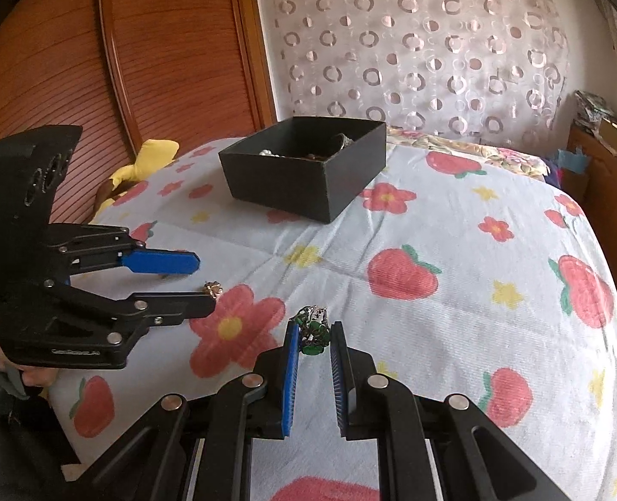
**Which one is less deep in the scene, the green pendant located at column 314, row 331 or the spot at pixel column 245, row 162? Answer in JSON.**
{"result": "green pendant located at column 314, row 331"}

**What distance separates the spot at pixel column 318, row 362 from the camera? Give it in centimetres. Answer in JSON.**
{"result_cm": 12.7}

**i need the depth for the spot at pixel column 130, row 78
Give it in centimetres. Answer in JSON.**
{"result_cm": 60.1}

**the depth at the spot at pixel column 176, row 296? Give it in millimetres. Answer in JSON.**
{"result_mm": 135}

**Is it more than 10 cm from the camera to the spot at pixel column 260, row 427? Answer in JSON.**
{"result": false}

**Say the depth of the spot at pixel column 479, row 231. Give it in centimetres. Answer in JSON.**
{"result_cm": 18.5}

